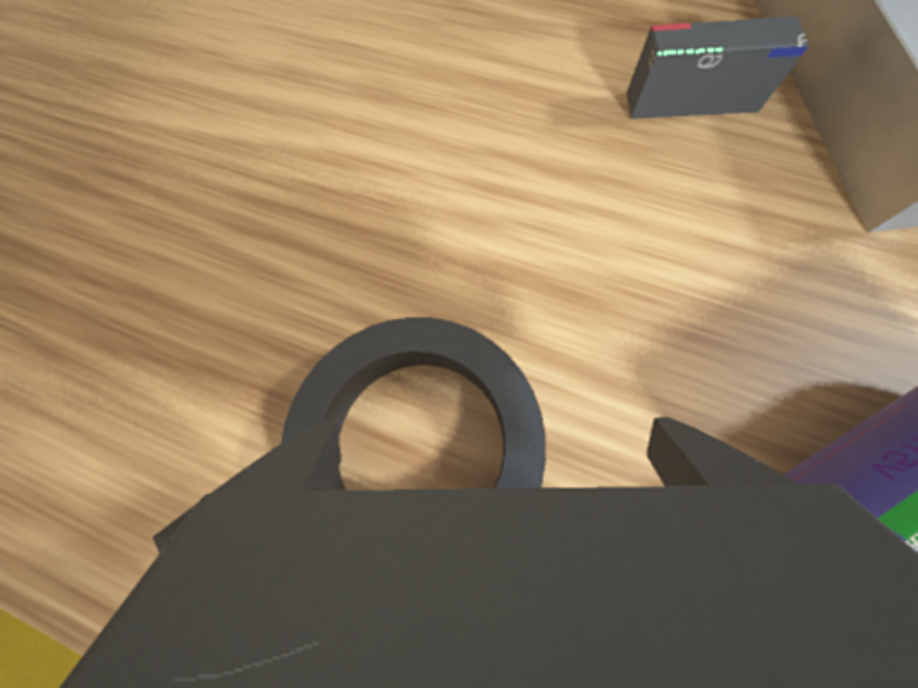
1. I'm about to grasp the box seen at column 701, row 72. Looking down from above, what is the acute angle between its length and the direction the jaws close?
0 degrees.
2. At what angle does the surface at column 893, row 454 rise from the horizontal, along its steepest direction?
63 degrees.
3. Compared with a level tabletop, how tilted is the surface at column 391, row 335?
0 degrees.
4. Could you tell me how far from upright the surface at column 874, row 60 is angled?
0 degrees.
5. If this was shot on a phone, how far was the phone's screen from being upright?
72 degrees.
